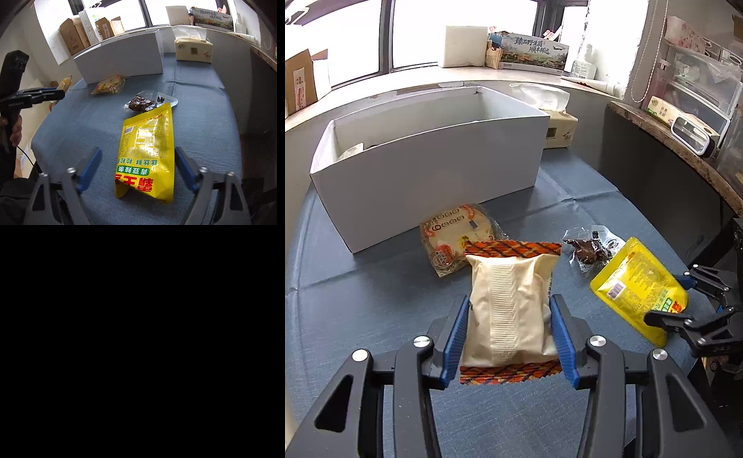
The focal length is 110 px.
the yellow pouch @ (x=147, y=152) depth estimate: 11.5 centimeters
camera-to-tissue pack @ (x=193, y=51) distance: 26.4 centimeters
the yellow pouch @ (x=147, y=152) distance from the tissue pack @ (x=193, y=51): 35.3 centimeters
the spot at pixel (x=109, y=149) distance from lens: 16.1 centimeters
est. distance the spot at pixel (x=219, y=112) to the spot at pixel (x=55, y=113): 46.8 centimeters
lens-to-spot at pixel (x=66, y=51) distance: 73.0 centimeters
